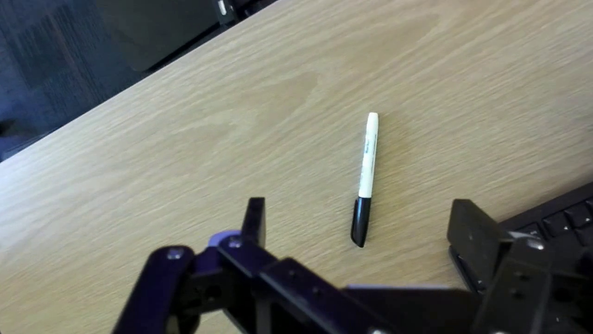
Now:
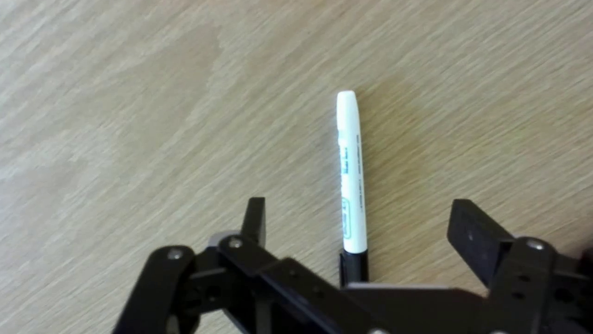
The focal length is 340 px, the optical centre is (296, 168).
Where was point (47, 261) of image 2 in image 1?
[198, 176]
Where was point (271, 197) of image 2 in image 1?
[324, 161]
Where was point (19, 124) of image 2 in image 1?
[211, 102]
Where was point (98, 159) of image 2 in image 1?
[243, 126]
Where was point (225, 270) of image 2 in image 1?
on the gripper
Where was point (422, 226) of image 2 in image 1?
[404, 193]
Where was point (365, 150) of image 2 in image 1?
[379, 145]
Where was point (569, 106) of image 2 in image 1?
[488, 140]
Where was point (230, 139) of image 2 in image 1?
[311, 127]
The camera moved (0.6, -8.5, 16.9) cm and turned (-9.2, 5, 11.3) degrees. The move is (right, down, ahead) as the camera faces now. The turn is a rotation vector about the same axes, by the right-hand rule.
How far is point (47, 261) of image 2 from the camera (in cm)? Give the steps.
In image 1: (198, 176)
Lens distortion: small
With the camera's turn undone = (198, 176) rotated by (9.2, -5, -11.3) degrees = (163, 144)
Disparity in y = 144 − 261 = -117 px
Pixels from centre = 144 − 168 = -24 px
Depth = (focal length × move down − pixels from centre × move ahead) ÷ disparity = (340 × (-8.5) − (-24) × 16.9) ÷ (-117) = (-2890 − (-405.6)) ÷ (-117) = -2484.4 ÷ (-117) = 21.2 cm
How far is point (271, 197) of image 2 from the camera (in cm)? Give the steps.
In image 1: (324, 161)
Lens distortion: small
With the camera's turn undone = (324, 161) rotated by (9.2, -5, -11.3) degrees = (287, 104)
Disparity in y = 104 − 197 = -93 px
Pixels from centre = 104 − 168 = -64 px
Depth = (focal length × move down − pixels from centre × move ahead) ÷ disparity = (340 × (-8.5) − (-64) × 16.9) ÷ (-93) = (-2890 − (-1081.6)) ÷ (-93) = -1808.4 ÷ (-93) = 19.4 cm
